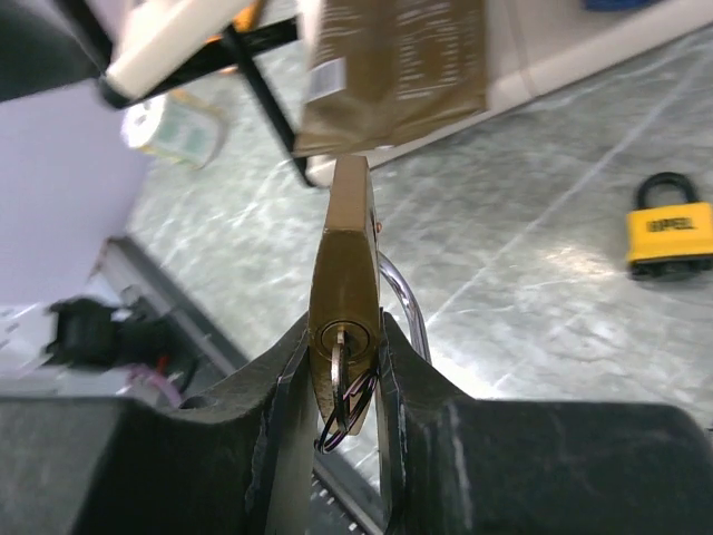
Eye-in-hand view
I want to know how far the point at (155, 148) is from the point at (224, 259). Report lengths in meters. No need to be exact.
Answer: 0.18 m
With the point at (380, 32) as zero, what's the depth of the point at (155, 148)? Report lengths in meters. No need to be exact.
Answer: 0.19 m
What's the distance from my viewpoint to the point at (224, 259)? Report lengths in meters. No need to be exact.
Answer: 0.58 m
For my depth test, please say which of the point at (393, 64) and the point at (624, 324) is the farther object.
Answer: the point at (393, 64)
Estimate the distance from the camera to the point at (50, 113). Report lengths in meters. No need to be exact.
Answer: 0.66 m
